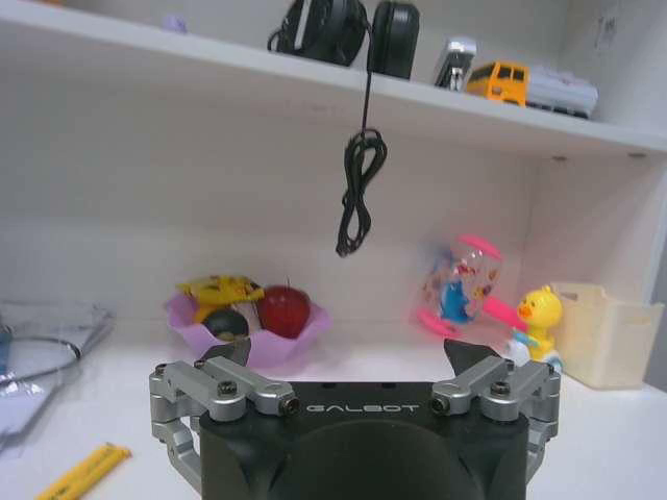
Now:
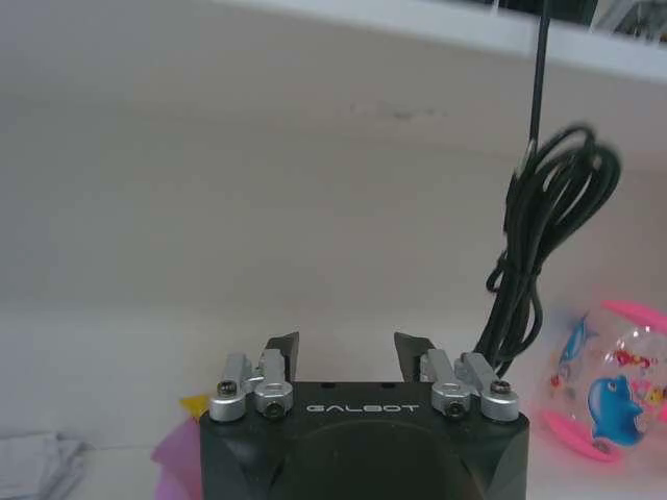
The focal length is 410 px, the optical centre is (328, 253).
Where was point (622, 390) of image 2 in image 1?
[459, 289]
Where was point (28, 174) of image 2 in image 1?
[68, 132]
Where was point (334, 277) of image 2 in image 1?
[277, 212]
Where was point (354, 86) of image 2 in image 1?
[283, 94]
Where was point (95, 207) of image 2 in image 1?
[114, 157]
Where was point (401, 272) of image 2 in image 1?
[323, 210]
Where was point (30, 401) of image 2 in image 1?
[70, 286]
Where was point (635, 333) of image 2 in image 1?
[473, 255]
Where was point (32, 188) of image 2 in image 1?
[71, 141]
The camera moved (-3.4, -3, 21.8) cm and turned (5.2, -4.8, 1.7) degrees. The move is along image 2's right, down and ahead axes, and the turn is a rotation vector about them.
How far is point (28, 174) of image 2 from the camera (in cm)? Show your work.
In image 1: (68, 132)
Lens distortion: small
Corrected for the turn = (68, 132) rotated by (-5.2, 4.8, -1.7) degrees = (116, 183)
Parallax in x = 116 - 28 = 88 px
Pixels from centre = 116 - 328 = -212 px
Depth = (focal length * move right - pixels from centre * move ahead) / parallax = (410 * (-3.4) - (-212) * 21.8) / 88 = (-1394 - (-4621.6)) / 88 = 3227.6 / 88 = 36.7 cm
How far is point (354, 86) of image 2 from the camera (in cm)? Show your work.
In image 1: (283, 94)
Lens distortion: small
Corrected for the turn = (283, 94) rotated by (-5.2, 4.8, -1.7) degrees = (314, 137)
Parallax in y = 137 - 86 = 51 px
Pixels from centre = 137 - 253 = -116 px
Depth = (focal length * move down - pixels from centre * move ahead) / parallax = (410 * (-3) - (-116) * 21.8) / 51 = (-1230 - (-2528.8)) / 51 = 1298.8 / 51 = 25.5 cm
